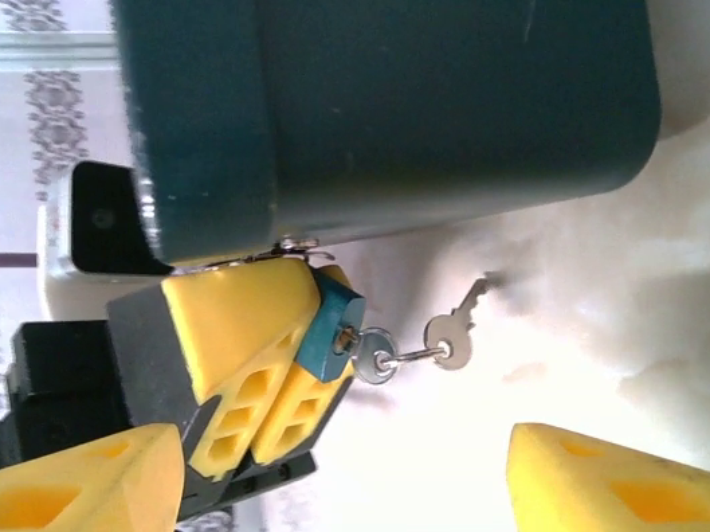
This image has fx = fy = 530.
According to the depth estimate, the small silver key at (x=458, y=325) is 0.129 m from the camera.
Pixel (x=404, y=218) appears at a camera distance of 0.079 m.
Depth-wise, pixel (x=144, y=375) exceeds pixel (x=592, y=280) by 0.032 m.
